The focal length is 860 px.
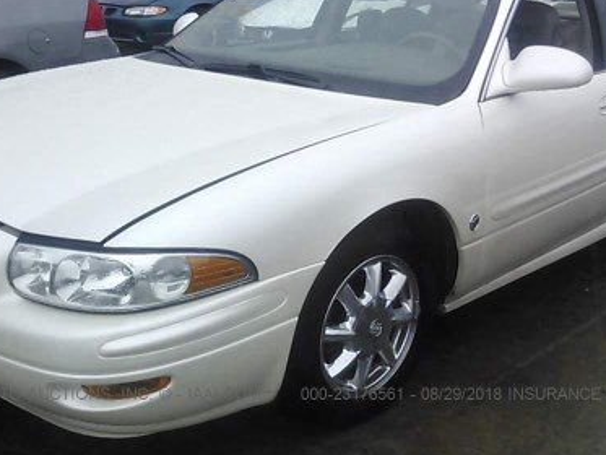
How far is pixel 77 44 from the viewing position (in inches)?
224

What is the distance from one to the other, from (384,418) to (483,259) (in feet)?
2.20

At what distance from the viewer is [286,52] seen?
3.44 m

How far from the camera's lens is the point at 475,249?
301 centimetres

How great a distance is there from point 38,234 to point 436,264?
4.60 ft

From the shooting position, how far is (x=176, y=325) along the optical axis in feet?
7.02

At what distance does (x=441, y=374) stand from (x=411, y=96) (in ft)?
3.36

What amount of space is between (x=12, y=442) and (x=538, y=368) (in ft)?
6.15

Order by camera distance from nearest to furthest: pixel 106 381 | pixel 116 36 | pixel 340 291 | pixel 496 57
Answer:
pixel 106 381
pixel 340 291
pixel 496 57
pixel 116 36

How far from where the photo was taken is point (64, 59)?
5612mm

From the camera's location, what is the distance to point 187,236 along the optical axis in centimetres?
216

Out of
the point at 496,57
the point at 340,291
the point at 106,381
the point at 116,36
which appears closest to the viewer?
the point at 106,381

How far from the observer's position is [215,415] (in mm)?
2355

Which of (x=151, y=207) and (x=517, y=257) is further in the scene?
(x=517, y=257)

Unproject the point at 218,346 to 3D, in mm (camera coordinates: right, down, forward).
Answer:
(-217, 306, 2216)

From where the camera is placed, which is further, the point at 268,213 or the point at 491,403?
the point at 491,403

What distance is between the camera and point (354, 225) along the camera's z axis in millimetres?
2500

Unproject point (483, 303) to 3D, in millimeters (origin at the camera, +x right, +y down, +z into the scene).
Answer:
(789, 330, 3795)

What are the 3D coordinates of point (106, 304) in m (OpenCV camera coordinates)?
(-0.49, 0.19, 2.13)

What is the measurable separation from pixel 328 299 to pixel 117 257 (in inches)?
26.3

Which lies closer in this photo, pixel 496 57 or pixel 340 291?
pixel 340 291

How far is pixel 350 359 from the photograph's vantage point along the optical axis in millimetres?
2710

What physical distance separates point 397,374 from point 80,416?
1.16 metres
